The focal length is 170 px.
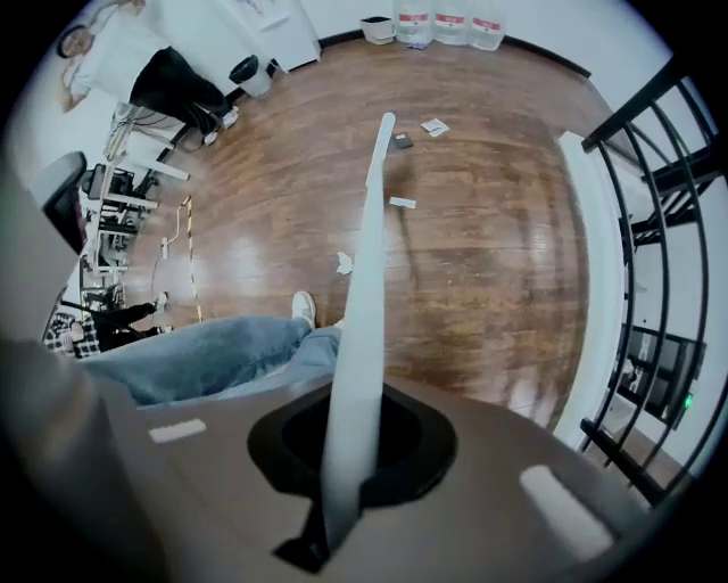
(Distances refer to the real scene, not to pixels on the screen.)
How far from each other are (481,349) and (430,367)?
0.731ft

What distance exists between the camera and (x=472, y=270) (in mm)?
586

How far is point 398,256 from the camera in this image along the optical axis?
0.65m

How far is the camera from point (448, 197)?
1.937ft

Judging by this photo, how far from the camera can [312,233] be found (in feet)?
2.38

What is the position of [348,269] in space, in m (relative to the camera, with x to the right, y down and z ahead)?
(-0.050, -0.078, 0.695)

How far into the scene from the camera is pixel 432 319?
0.63m

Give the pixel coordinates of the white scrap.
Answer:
(433, 125)

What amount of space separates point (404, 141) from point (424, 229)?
1.392 feet

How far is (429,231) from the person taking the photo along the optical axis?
2.023 feet

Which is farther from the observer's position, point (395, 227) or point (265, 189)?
point (265, 189)

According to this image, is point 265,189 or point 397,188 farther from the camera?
point 265,189

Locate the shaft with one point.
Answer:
(363, 308)

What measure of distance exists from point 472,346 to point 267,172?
51.54 inches

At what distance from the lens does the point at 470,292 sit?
59.2 cm

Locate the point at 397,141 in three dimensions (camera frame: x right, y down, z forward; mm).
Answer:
(163, -651, 616)

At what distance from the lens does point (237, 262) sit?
0.84 metres

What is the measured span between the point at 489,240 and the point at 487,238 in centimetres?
1.3
